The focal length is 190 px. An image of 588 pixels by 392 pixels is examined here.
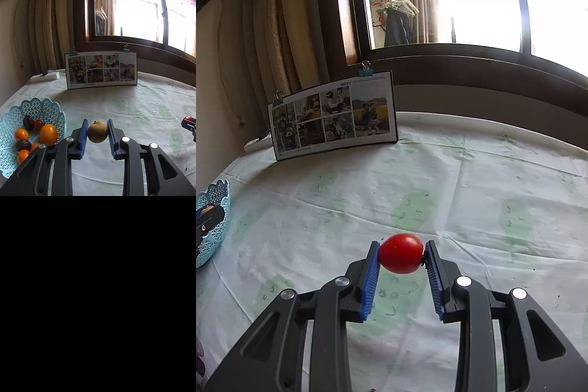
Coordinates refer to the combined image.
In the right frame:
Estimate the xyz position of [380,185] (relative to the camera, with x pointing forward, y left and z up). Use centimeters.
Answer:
(25.5, 1.7, 1.4)

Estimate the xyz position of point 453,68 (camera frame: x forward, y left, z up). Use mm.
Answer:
(515, -208, 452)

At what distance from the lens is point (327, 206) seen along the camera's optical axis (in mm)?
238

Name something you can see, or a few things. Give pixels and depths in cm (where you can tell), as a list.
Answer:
- red cherry tomato [401,253]: 10.7 cm
- basket [219,193]
- pale green patterned tablecloth [465,187]: 22.9 cm

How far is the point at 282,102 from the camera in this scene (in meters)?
0.32

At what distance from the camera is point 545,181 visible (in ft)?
0.70

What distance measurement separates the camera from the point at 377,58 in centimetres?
67.1

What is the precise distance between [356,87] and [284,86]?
1.893ft

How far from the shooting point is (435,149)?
0.31 metres

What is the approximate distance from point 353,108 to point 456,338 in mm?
378

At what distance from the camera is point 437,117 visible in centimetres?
37.4

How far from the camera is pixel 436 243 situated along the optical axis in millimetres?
176

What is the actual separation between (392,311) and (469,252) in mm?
90

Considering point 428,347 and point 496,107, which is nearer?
point 428,347

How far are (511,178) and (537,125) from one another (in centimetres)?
49.4

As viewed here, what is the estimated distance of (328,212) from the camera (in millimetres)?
229

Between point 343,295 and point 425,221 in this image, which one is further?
point 425,221

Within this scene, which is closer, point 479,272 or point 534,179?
point 479,272
